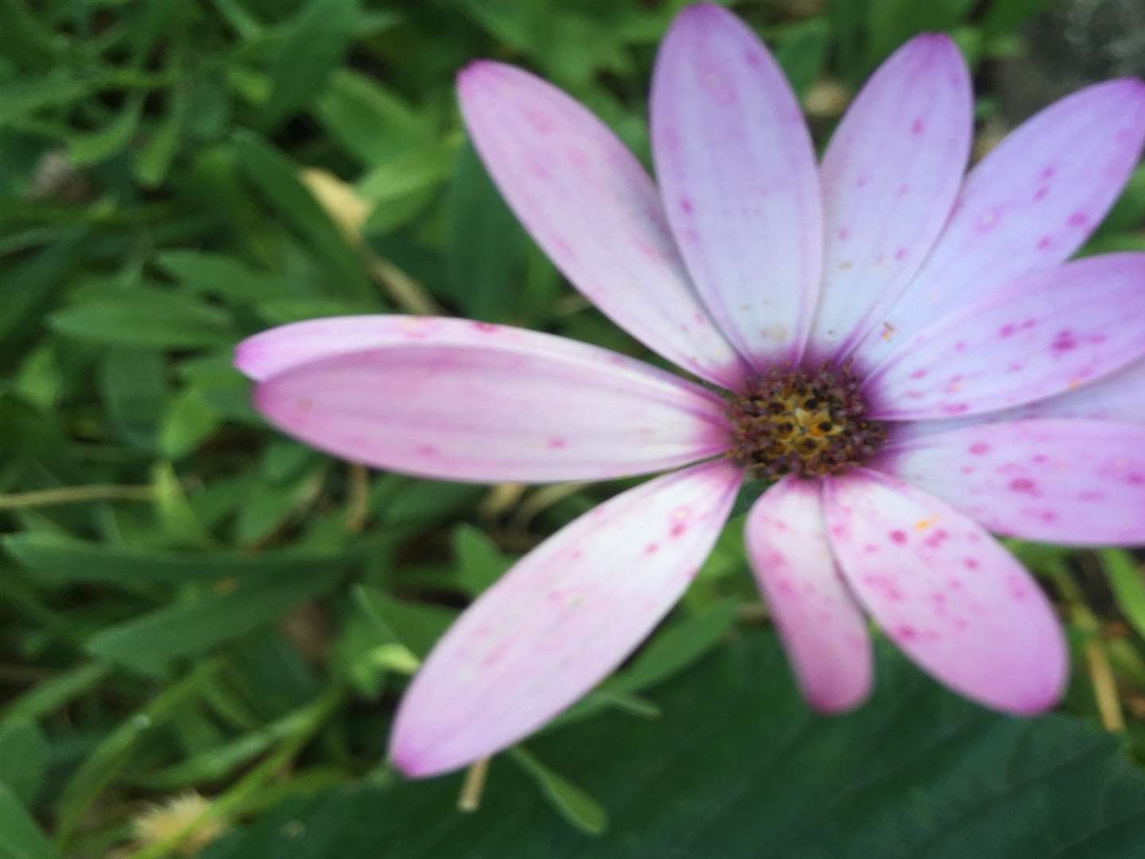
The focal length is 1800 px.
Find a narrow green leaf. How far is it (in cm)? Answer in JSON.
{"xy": [205, 621], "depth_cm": 14.6}
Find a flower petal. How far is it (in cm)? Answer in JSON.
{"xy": [484, 404], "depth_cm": 10.2}
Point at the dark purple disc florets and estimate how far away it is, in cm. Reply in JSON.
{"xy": [801, 424], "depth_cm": 11.5}
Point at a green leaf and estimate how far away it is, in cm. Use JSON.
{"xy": [778, 781], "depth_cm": 13.7}
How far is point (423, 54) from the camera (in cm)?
16.8
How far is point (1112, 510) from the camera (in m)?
0.10
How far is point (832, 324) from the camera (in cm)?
11.6
